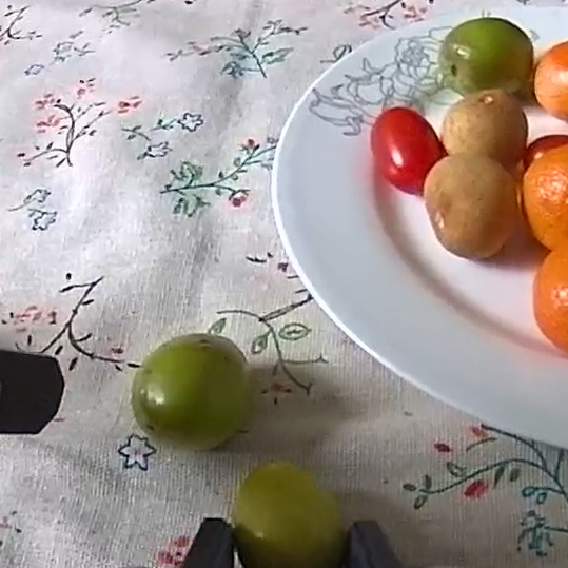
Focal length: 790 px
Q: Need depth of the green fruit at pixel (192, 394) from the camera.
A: 17.7cm
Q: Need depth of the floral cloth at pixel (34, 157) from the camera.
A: 28.4cm
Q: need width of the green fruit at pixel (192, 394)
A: 2.8cm
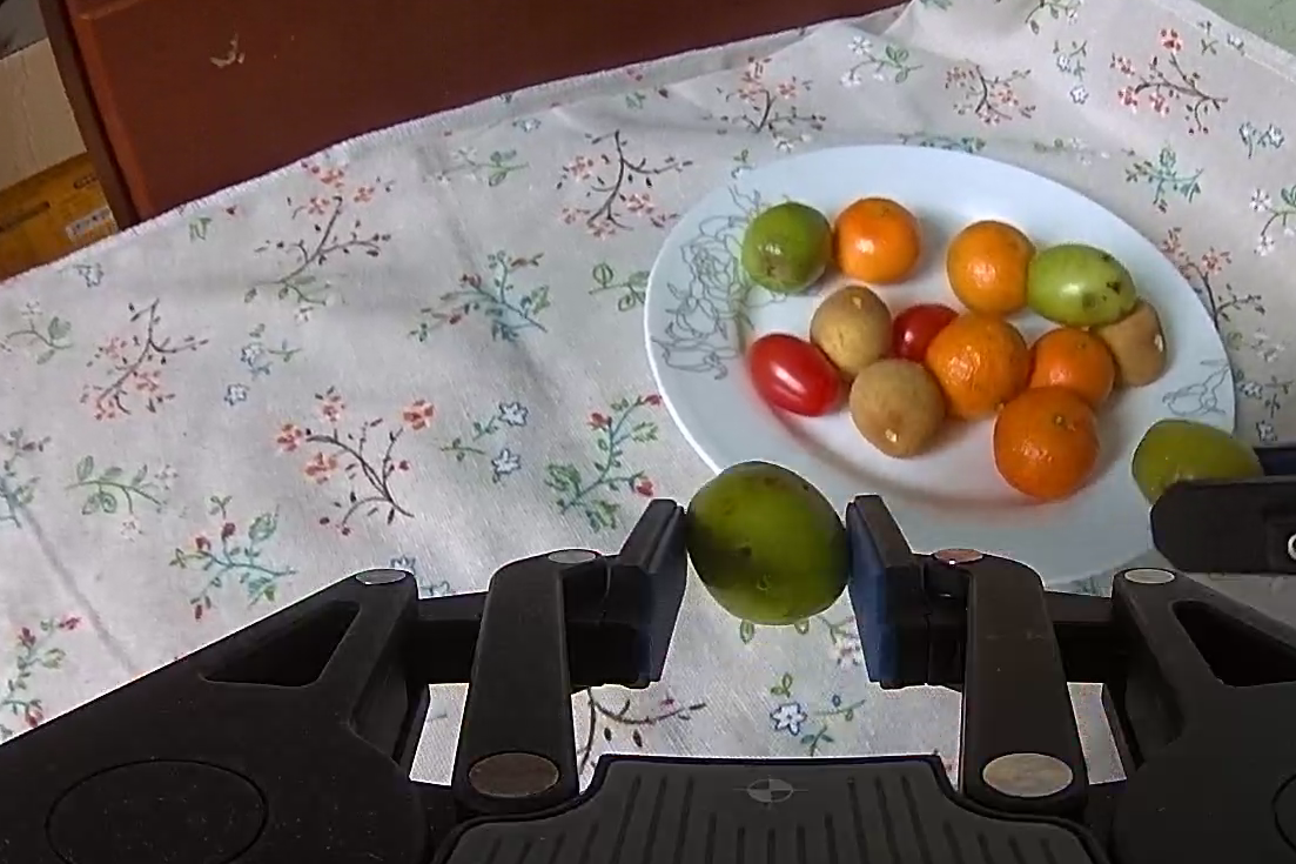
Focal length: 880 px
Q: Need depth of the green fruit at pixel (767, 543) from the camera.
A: 13.9cm
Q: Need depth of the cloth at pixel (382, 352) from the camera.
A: 27.6cm
